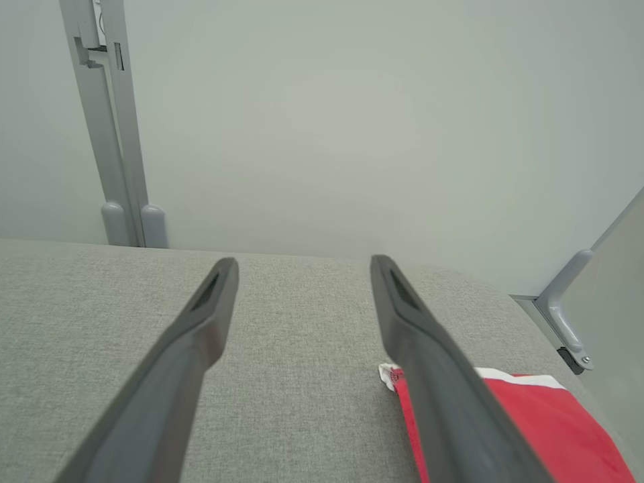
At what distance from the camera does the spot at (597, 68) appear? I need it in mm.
548 mm.
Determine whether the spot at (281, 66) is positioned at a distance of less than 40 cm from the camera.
No.
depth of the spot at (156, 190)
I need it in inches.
22 in.
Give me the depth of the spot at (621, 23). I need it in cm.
51 cm.
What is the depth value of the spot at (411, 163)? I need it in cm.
61 cm.
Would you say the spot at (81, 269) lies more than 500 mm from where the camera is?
No.
